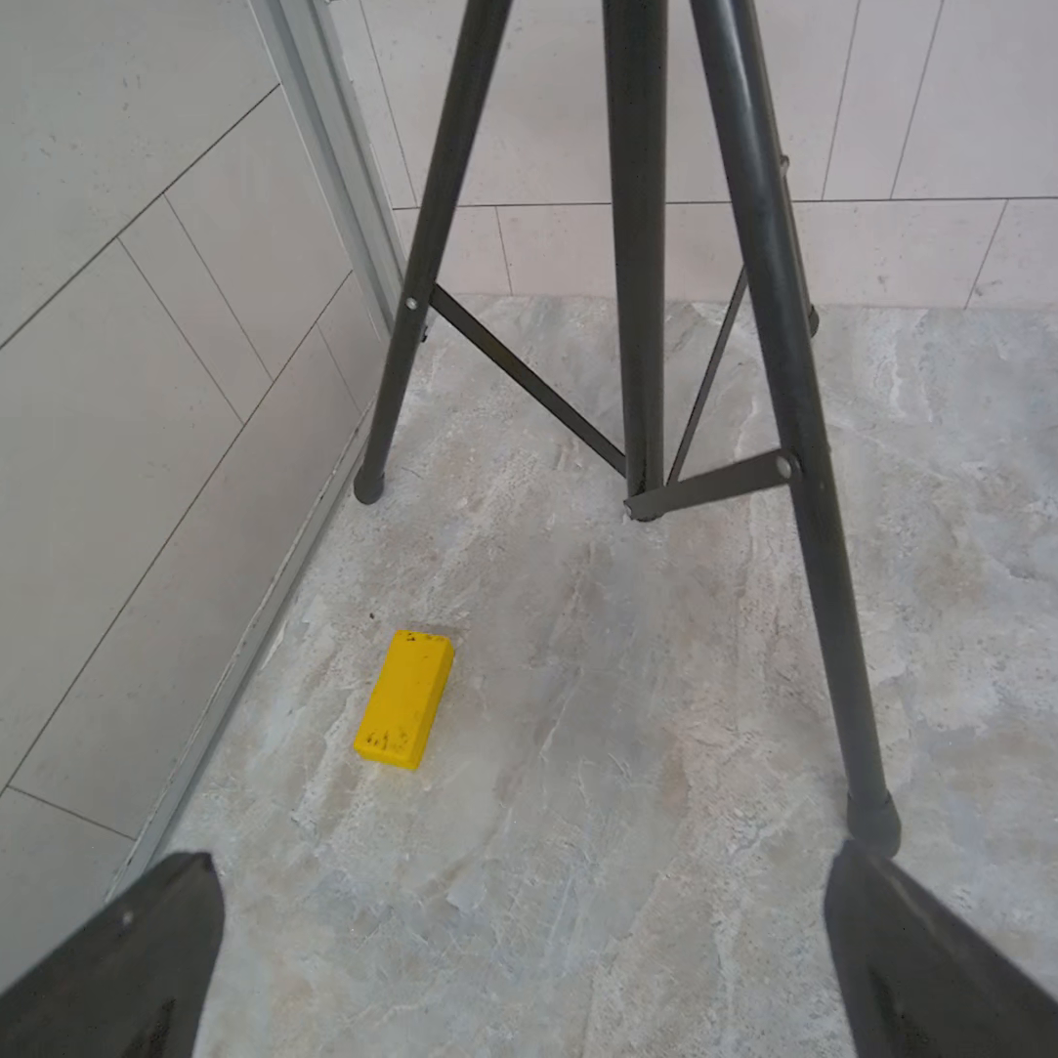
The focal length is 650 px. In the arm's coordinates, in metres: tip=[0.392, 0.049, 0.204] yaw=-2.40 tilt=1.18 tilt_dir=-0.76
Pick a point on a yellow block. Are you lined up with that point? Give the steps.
Yellow block: at (403, 698)
Spot straight below the gripper: (607, 1008)
Error right in the image ≈ -0.089 m
Error up in the image ≈ 0.114 m
Image right, in the arm's axes = (cos(yaw), sin(yaw)) = (cos(-2.40), sin(-2.40)) = (-0.737, -0.675)
Image up, in the arm's axes = (-sin(yaw), cos(yaw)) = (0.675, -0.737)
Move = error right × image right + error up × image up = -0.089 × (-0.737, -0.675) + 0.114 × (0.675, -0.737) = (0.143, -0.024) m
Target = tip + move = (0.392, 0.049) + (0.143, -0.024) = (0.535, 0.025) m
Distance to move = √(0.143² + (-0.024)²) = 0.145 m
Lined up (within 0.02 m)? 0.145 ≥ 0.02, so no
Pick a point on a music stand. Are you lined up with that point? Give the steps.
Music stand: at (633, 190)
Spot straight below the gripper: (607, 1008)
Error right in the image ≈ 0.037 m
Error up in the image ≈ 0.208 m
Image right, in the arm's axes = (cos(yaw), sin(yaw)) = (cos(-2.40), sin(-2.40)) = (-0.737, -0.675)
Image up, in the arm's axes = (-sin(yaw), cos(yaw)) = (0.675, -0.737)
Move = error right × image right + error up × image up = 0.037 × (-0.737, -0.675) + 0.208 × (0.675, -0.737) = (0.113, -0.178) m
Target = tip + move = (0.392, 0.049) + (0.113, -0.178) = (0.505, -0.129) m
Distance to move = √(0.113² + (-0.178)²) = 0.211 m
Lined up (within 0.02 m)? 0.211 ≥ 0.02, so no
